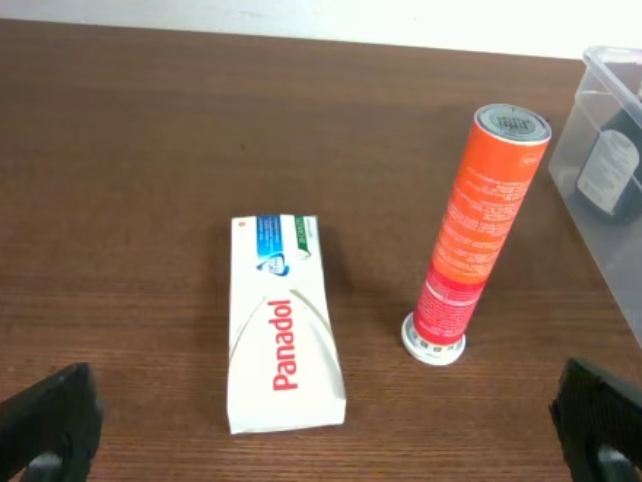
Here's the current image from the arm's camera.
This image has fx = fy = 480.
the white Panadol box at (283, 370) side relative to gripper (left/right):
left
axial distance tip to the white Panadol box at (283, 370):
0.09 meters
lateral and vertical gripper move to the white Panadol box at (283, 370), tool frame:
left: 0.02 meters, then down: 0.08 meters
